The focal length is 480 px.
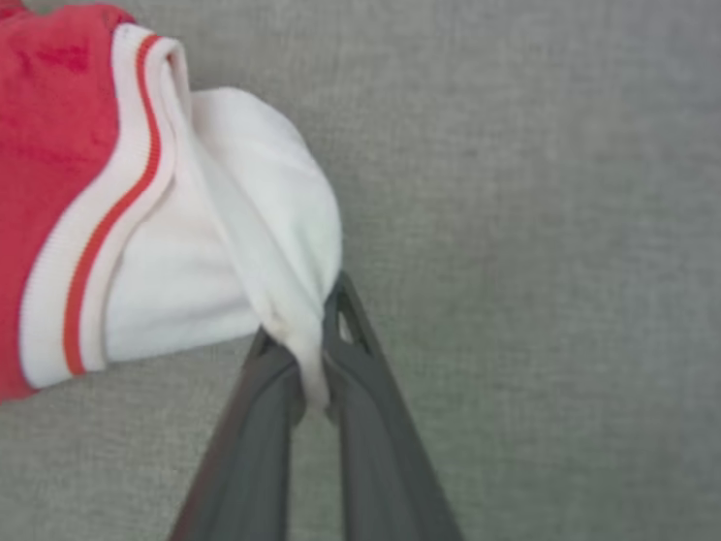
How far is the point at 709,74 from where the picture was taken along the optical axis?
0.16m

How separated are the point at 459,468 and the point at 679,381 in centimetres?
6.8

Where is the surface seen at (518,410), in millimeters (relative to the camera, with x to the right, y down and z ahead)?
(45, 40, 141)

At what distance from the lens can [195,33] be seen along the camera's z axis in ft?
0.49

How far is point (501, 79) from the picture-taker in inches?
5.98

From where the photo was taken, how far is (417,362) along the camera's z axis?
142 millimetres

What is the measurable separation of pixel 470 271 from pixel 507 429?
46mm

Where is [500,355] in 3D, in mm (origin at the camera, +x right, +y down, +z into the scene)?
(40, 24, 142)

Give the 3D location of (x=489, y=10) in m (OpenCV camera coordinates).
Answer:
(0.042, -0.085, 0.155)

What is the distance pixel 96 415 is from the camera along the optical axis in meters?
0.14

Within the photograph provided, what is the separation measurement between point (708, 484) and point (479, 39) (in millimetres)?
148

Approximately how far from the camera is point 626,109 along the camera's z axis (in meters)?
0.15

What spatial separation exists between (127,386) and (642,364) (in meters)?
0.15

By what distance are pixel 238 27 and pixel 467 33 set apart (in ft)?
0.25

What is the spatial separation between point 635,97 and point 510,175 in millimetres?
48

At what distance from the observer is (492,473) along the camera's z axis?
0.457 feet

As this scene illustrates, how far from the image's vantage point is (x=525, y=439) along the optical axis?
0.460 feet

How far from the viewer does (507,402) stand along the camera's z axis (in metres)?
0.14
